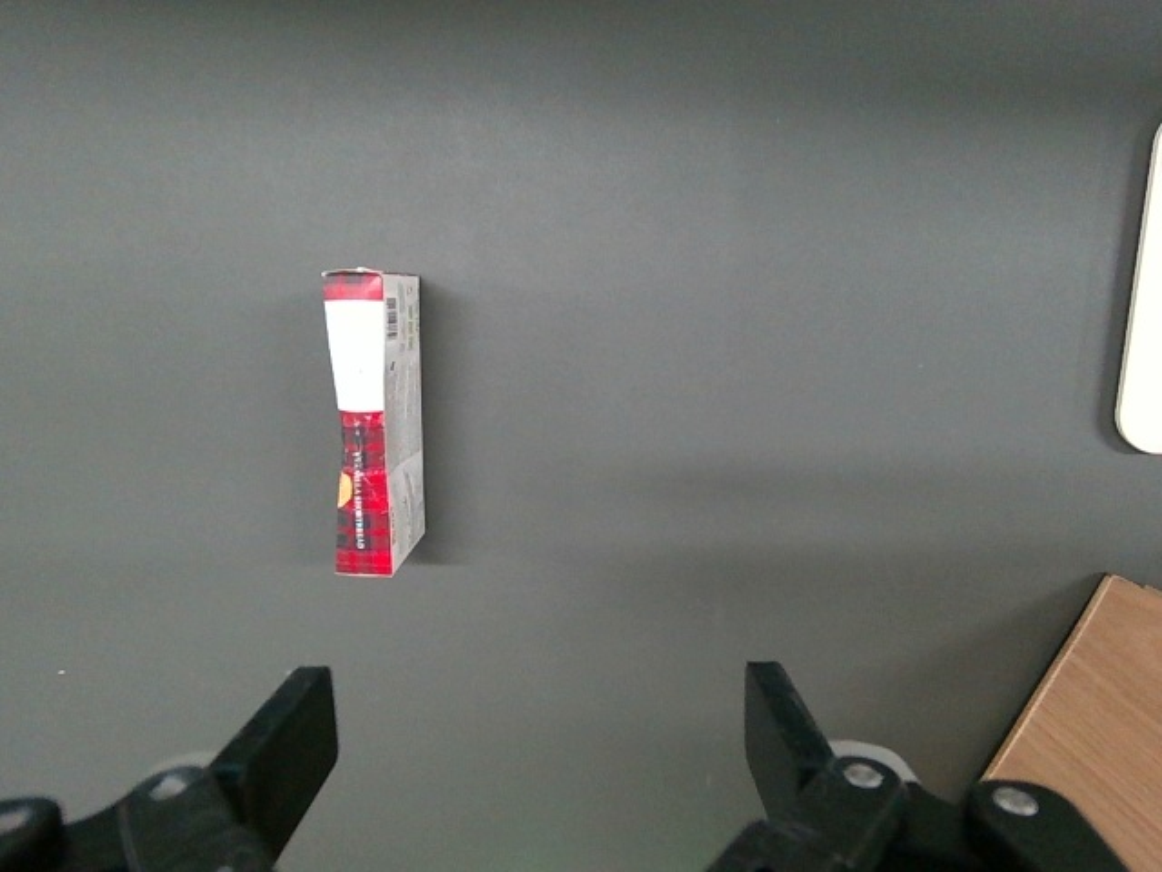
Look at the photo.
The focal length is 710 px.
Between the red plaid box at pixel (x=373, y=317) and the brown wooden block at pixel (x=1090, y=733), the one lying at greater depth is the brown wooden block.
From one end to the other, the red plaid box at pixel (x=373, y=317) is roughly 20.3 cm.
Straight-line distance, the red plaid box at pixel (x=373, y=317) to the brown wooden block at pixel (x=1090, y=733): 62.0 cm.
